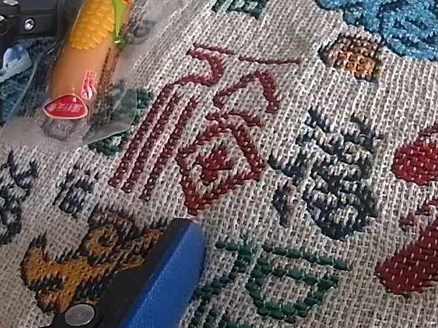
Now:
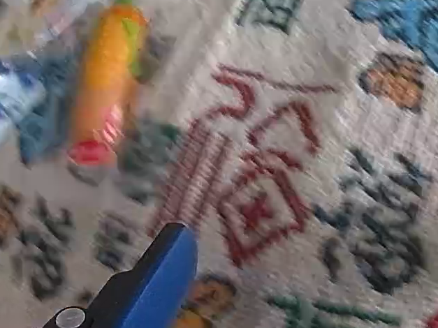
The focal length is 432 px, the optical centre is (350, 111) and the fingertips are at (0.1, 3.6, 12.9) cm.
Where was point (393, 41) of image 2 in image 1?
[354, 26]
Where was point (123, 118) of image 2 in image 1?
[99, 79]
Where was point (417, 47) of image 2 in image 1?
[376, 31]
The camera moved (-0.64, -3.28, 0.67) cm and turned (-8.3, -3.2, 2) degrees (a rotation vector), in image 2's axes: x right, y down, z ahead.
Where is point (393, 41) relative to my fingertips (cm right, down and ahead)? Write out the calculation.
Match in image 1: (354, 26)
Lens distortion: small
Without the rotation = (354, 26) rotated by (8.3, 3.2, -2) degrees = (375, -42)
Shift in y = -42 - 41 = -83 px
Pixels from centre = -42 - 111 = -153 px
Depth = (focal length * move down - pixels from centre * move ahead) / shift = (432 * (-3.28) - (-153) * 0.67) / (-83) = (-1416.96 - (-102.51)) / (-83) = -1314.45 / (-83) = 15.8 cm
Right of the camera = (x - centre x) * depth / focal length = (393 - 350) * 15.8 / 432 = 1.6 cm
Down from the camera = (y - centre y) * depth / focal length = (41 - 111) * 15.8 / 432 = -2.6 cm
Offset = (right, down, depth) - fingertips = (1.6, -2.6, 15.8) - (0.1, 3.6, 12.9) = (1.5, -6.2, 2.9) cm
Between the fingers? no
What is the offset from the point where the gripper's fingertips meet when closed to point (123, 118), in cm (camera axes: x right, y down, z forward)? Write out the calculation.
Match in image 1: (99, 79)
Lens distortion: noticeable, but triangulation still works here
Without the rotation = (99, 79) rotated by (8.3, 3.2, -2) degrees = (124, 25)
Shift in y = 25 - 118 = -93 px
Pixels from centre = 25 - 111 = -86 px
Depth = (focal length * move down - pixels from centre * move ahead) / shift = (432 * (-3.28) - (-86) * 0.67) / (-93) = (-1416.96 - (-57.62)) / (-93) = -1359.34 / (-93) = 14.6 cm
Right of the camera ~ -8.5 cm
Down from the camera ~ 0.3 cm
Offset = (right, down, depth) - fingertips = (-8.5, 0.3, 14.6) - (0.1, 3.6, 12.9) = (-8.6, -3.3, 1.7) cm
Between the fingers? no
